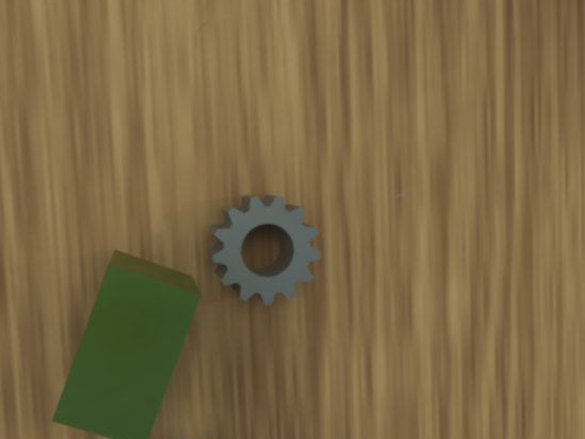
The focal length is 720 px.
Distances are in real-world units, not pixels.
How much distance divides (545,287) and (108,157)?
156 mm

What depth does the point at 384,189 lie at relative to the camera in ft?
0.79

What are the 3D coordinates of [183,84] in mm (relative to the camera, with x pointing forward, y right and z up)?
(225, -34, 42)

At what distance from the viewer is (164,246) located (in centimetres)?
22.7

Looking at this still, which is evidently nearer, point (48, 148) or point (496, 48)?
point (48, 148)

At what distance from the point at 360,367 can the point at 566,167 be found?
100 millimetres

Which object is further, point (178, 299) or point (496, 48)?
point (496, 48)

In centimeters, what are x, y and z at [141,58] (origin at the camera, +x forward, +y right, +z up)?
(22.2, -4.7, 5.0)

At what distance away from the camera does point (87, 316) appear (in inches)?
8.80

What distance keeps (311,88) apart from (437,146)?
1.86 inches

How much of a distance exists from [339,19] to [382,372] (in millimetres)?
118

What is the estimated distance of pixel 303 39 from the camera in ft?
0.76

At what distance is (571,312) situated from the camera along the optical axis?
25.7 cm

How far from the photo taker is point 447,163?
0.24 m

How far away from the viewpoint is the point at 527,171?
0.822 feet

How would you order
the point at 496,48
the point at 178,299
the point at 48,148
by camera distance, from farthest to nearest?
the point at 496,48 > the point at 48,148 > the point at 178,299

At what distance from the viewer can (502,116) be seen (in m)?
0.25
